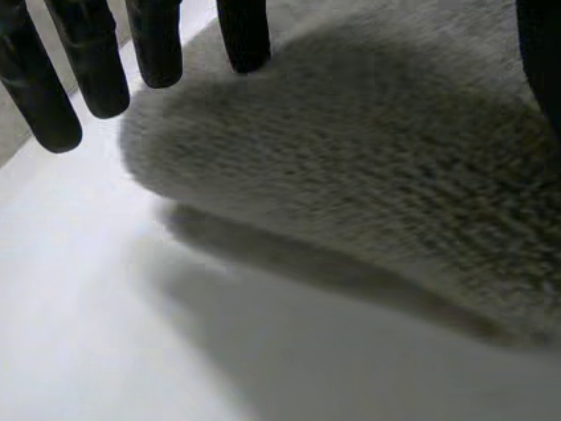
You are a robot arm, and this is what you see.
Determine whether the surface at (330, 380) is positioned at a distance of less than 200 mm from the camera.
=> Yes
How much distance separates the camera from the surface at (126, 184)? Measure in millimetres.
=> 299 mm
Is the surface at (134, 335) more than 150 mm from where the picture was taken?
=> Yes
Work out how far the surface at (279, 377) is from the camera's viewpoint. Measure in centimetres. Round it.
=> 15 cm
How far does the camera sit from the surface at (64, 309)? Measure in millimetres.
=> 237 mm
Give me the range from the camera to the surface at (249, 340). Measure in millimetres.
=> 163 mm
